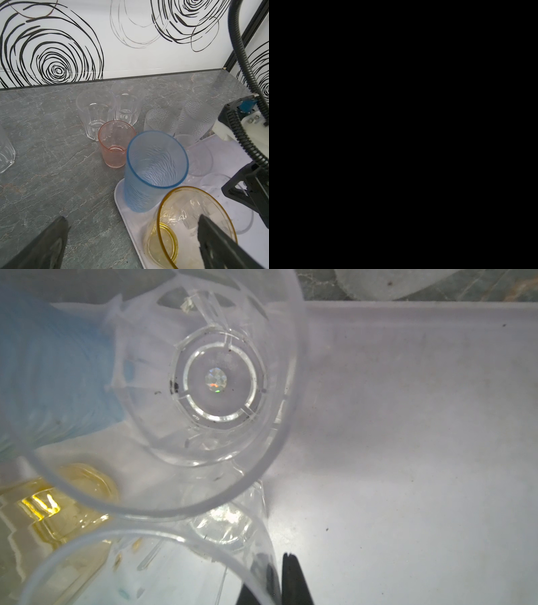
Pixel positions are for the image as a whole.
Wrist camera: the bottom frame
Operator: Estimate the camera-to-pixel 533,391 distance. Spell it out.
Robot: One hundred forty-three millimetres
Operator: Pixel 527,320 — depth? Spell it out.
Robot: One hundred thirty-six millimetres
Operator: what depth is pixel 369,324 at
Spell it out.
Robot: One hundred thirty-nine millimetres
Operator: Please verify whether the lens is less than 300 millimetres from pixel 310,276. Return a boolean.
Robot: True
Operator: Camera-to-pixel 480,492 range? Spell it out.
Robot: One hundred fifty-two millimetres
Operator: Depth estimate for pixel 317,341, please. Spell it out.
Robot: One hundred forty-one millimetres
